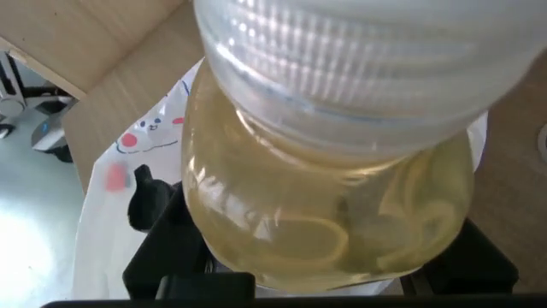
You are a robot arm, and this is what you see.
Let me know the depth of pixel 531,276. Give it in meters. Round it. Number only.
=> 0.18
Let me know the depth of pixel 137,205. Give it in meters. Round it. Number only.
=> 0.18
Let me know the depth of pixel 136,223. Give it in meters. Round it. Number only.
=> 0.17
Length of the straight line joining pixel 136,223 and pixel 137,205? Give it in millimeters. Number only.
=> 11
